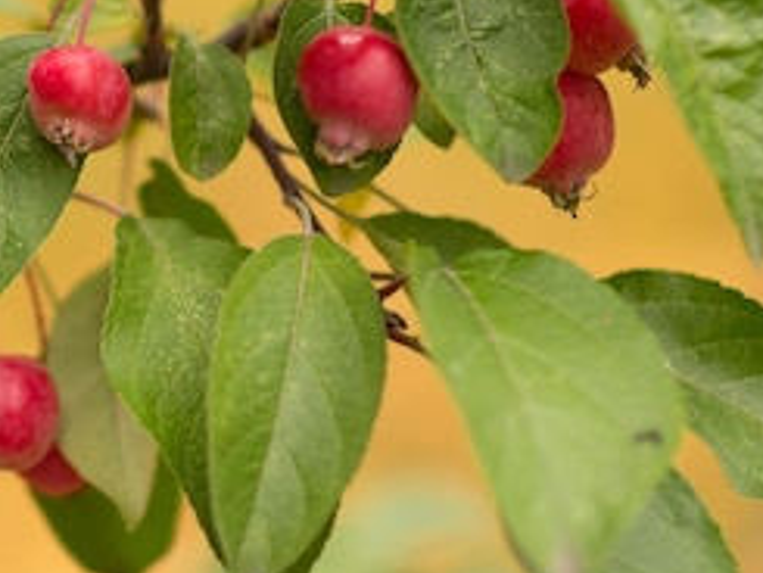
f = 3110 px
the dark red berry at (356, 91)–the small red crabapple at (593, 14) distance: 1.4 in
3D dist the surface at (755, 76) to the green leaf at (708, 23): 0.3 in
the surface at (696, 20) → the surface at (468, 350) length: 1.8 in
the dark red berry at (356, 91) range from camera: 14.9 in
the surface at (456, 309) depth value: 14.6 in
